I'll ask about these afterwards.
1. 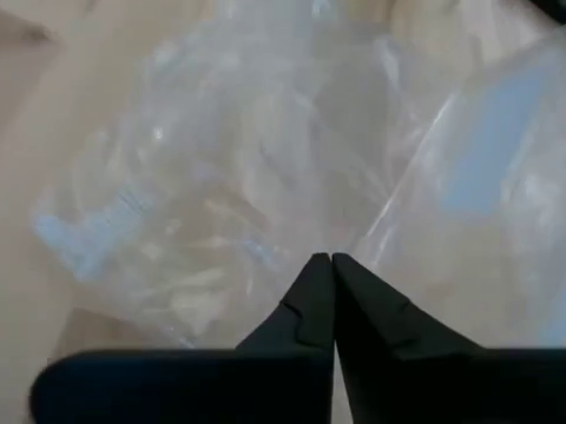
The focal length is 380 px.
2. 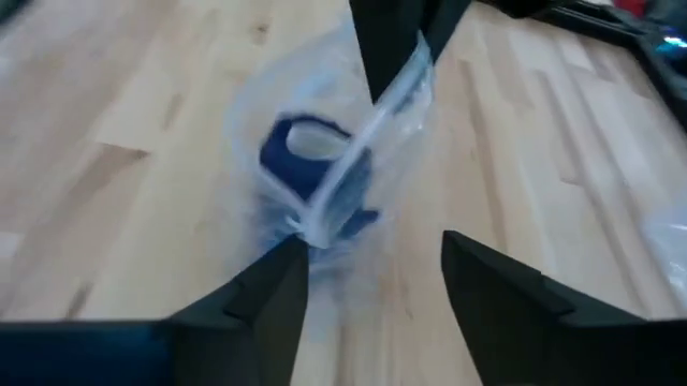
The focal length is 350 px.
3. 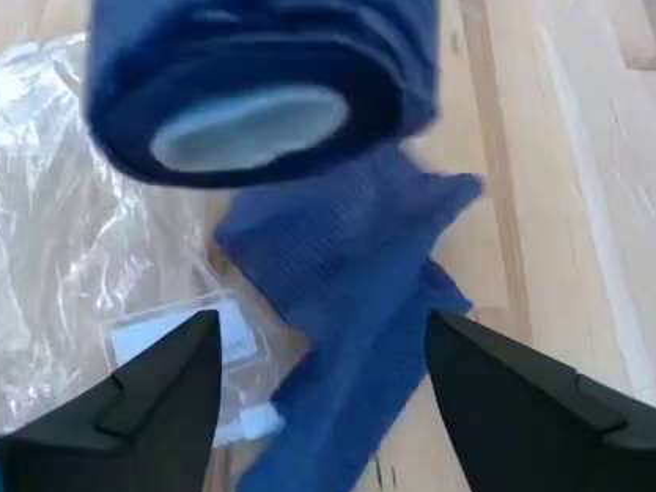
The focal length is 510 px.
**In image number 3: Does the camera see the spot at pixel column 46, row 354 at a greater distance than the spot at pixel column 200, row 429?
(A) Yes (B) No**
A

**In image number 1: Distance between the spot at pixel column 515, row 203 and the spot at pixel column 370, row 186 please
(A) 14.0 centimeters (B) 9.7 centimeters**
A

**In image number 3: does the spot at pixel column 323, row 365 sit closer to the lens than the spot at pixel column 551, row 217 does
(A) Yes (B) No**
A

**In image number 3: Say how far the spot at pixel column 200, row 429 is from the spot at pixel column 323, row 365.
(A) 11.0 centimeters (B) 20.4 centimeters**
A

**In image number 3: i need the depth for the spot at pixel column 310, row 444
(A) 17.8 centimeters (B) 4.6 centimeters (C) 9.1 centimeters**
A

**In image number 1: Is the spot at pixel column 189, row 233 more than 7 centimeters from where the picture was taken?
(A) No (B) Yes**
B

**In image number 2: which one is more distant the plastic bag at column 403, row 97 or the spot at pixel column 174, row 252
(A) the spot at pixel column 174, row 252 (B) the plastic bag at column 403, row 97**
A

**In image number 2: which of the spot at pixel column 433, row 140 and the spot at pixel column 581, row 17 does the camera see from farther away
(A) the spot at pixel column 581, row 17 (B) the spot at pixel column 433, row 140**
A

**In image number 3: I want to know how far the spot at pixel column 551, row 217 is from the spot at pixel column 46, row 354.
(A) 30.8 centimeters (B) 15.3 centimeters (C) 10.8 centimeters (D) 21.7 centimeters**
D

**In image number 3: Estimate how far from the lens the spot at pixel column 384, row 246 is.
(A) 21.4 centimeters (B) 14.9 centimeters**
A

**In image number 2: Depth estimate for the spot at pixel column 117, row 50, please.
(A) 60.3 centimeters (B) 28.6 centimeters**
B

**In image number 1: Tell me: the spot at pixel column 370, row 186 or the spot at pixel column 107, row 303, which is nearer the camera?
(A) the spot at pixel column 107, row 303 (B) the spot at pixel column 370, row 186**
A

